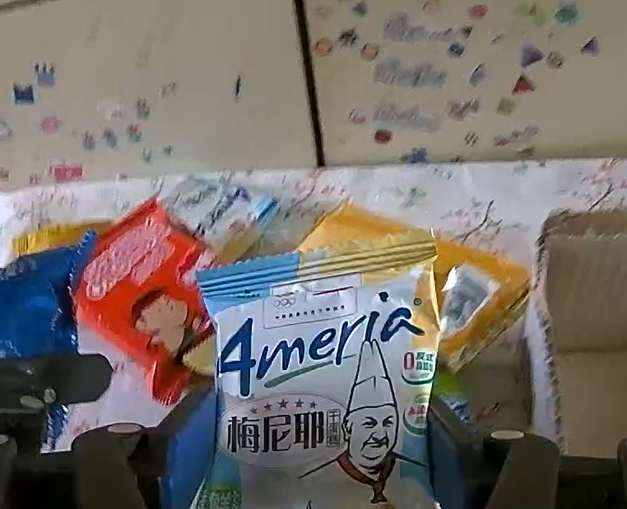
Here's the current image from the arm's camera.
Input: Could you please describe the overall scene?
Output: A packet printed with a smiling chef is in the foreground, between the dark parts of a gripper. Behind it, red, blue and yellow packets lie on a white surface with a floral pattern, with an open container to one side. The pale backdrop is decorated with small colourful shapes.
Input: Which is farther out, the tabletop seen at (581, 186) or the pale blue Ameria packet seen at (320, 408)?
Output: The tabletop
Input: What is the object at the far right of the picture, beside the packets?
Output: It is an open cardboard box.
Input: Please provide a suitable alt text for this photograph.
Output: A gripper's view of a snack packet held in front of other colourful packets on a patterned surface.
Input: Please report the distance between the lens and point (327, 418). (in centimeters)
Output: Approximately 13 centimetres
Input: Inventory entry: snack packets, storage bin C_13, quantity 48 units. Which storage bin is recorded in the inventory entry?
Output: The recorded storage bin is C_13.
